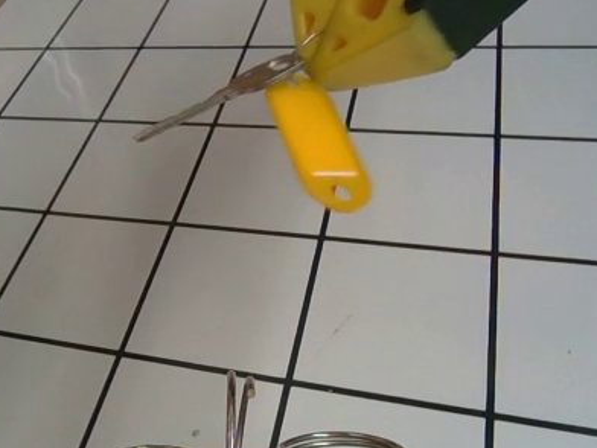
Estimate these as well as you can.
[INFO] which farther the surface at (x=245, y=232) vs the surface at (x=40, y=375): surface at (x=245, y=232)
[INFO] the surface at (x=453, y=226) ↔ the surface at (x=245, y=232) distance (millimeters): 127
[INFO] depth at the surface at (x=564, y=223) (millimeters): 371
